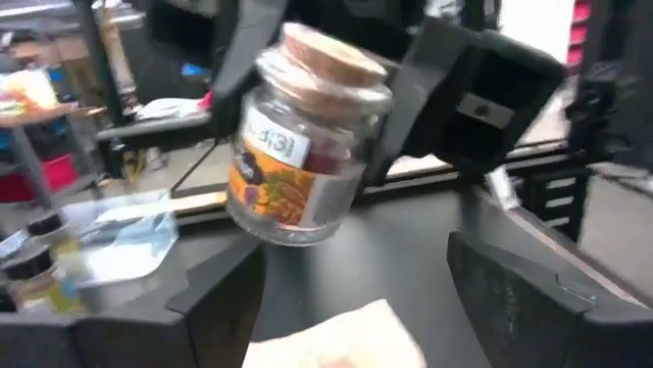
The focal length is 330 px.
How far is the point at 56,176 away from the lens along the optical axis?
2560 millimetres

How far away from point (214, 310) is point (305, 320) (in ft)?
1.00

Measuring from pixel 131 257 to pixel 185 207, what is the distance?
0.660ft

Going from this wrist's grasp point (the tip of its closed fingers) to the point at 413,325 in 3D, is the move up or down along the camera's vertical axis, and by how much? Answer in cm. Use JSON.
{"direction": "down", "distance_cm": 11.7}

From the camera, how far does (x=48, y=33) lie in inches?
155.84

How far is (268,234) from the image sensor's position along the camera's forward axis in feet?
0.32

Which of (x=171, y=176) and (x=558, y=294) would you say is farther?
(x=171, y=176)

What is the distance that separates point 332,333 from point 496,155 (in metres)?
0.24

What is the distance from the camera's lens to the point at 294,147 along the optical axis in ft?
0.27

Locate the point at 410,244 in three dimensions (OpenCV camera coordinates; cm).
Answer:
(11.2, 8.0, 45.7)

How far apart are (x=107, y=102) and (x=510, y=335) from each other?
3.582 feet

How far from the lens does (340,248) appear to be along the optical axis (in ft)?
1.55

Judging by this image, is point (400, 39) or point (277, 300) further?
point (277, 300)

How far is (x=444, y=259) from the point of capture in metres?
0.42

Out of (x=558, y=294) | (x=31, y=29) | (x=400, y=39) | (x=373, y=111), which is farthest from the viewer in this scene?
(x=31, y=29)

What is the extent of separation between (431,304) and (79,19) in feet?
3.45

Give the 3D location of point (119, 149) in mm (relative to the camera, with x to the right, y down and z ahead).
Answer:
(-597, -106, 933)

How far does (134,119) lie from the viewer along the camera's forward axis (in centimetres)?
95.6

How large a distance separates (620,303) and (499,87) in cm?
11.4

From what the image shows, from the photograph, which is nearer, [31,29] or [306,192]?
[306,192]

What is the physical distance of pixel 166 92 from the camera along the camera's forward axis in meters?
1.05

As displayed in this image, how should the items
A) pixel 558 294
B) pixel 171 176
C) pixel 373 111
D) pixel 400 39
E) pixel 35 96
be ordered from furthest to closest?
pixel 171 176, pixel 35 96, pixel 400 39, pixel 373 111, pixel 558 294

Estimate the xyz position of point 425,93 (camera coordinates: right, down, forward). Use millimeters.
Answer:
(32, -31, 108)

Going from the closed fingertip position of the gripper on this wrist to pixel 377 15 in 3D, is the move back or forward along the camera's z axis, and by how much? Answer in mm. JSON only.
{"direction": "forward", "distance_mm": 37}

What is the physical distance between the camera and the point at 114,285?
461 millimetres

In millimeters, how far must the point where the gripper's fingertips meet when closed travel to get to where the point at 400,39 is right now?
98

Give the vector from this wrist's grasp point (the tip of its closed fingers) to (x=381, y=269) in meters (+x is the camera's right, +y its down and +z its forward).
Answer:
(0.055, 0.084, 0.305)
